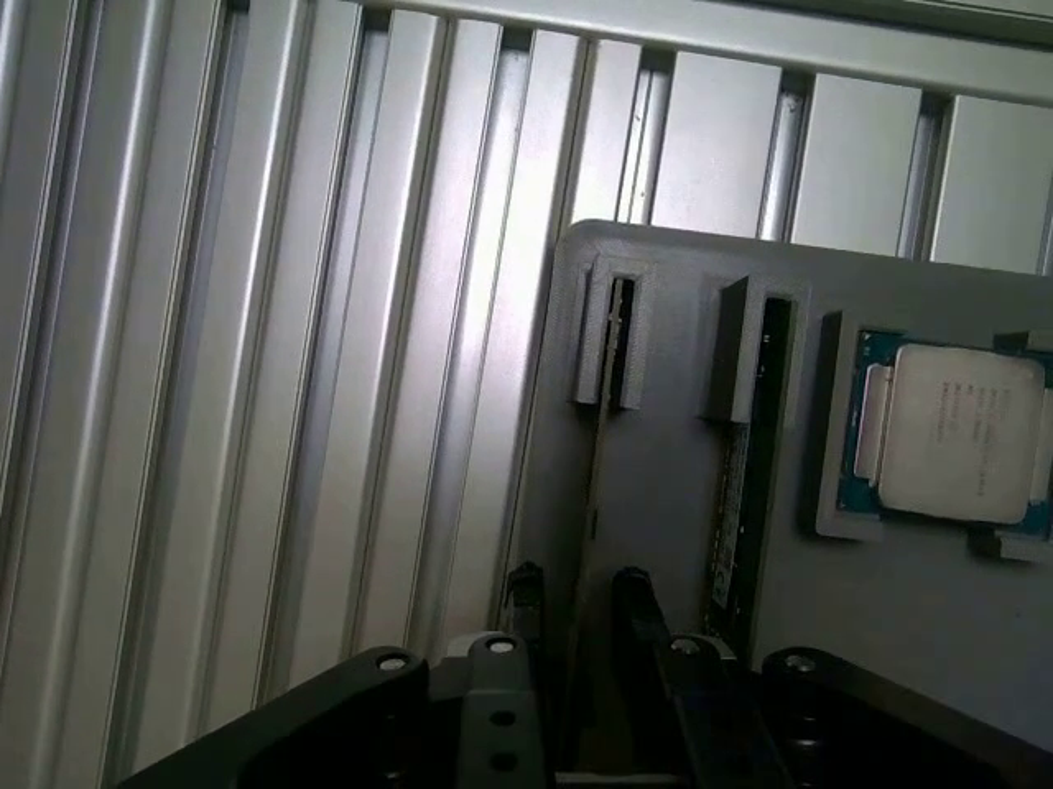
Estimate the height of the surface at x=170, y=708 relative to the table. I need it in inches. 0.0 inches
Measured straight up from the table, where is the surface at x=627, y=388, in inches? 1.3 inches
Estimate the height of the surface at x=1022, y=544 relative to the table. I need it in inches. 0.8 inches
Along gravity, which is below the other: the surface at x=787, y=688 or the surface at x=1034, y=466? the surface at x=1034, y=466
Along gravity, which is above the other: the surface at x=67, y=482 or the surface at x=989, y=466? the surface at x=989, y=466
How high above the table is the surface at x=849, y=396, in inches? 0.8 inches
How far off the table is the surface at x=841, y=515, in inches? 0.8 inches
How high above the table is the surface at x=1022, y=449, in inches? 0.9 inches
